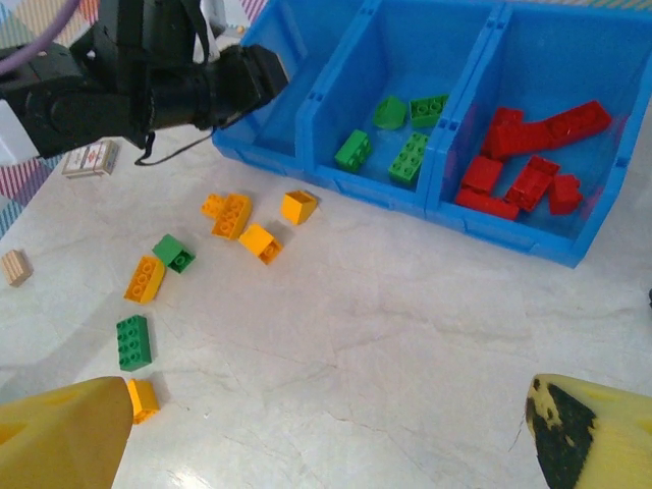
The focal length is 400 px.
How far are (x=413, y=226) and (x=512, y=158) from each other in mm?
141

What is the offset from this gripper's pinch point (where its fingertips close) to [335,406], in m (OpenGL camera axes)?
(0.014, -0.136, -0.330)

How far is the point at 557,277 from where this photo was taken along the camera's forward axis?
0.412 meters

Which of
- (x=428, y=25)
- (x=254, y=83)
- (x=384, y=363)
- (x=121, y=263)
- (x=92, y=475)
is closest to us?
(x=92, y=475)

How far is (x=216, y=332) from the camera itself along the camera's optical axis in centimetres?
49.7

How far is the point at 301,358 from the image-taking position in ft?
1.489

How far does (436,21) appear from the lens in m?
0.467

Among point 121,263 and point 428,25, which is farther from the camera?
point 121,263

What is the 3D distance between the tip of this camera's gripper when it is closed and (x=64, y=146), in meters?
0.310

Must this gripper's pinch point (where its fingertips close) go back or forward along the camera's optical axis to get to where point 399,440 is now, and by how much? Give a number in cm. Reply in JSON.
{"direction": "forward", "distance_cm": 30.1}

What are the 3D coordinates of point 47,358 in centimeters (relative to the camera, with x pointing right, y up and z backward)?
(-38.2, -15.6, -55.2)

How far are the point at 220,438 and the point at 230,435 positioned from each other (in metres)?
0.013

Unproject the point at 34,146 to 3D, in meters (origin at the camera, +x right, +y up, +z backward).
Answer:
(-0.210, 0.073, -0.290)

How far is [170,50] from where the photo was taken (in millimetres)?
320

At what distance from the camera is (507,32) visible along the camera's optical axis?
1.401 feet

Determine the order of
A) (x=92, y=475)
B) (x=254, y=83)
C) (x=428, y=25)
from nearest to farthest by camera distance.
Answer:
1. (x=92, y=475)
2. (x=254, y=83)
3. (x=428, y=25)

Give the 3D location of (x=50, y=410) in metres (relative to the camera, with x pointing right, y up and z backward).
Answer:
(-0.050, -0.030, -0.074)

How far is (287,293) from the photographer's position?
490mm

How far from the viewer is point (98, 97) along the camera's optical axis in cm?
30.3

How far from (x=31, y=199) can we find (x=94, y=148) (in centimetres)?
20.8

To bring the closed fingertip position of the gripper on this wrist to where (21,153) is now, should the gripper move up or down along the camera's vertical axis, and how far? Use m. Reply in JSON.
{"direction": "up", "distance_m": 0.102}

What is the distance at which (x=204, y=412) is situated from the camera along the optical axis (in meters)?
0.460

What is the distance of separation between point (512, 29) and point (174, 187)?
1.615 ft

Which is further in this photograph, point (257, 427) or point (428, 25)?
point (428, 25)

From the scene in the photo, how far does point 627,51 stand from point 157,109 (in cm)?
46.3

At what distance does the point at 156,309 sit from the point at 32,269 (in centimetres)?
26.1

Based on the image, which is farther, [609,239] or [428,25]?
[428,25]
